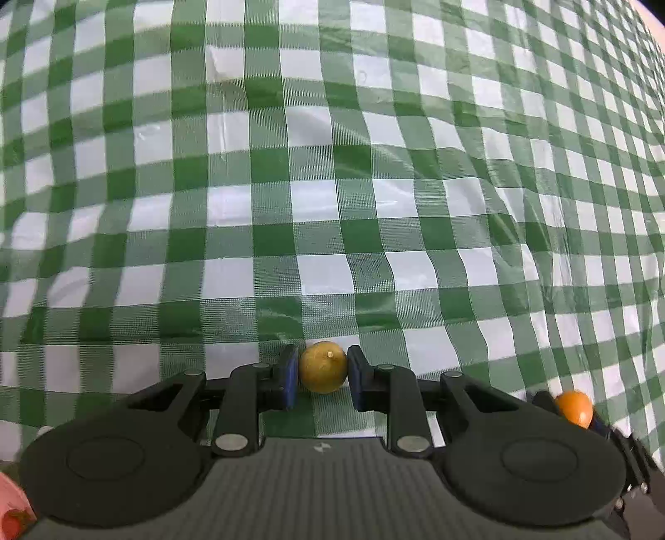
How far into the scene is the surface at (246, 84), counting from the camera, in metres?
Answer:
Roughly 0.194 metres
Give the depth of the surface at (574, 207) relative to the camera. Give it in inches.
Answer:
Roughly 9.3 inches
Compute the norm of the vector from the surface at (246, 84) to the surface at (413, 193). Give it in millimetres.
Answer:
Roughly 153 millimetres
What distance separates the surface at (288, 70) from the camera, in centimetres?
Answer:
Roughly 19.7 centimetres
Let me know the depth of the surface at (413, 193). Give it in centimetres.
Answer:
Roughly 22.5 centimetres
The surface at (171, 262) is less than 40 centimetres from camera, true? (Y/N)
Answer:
Y
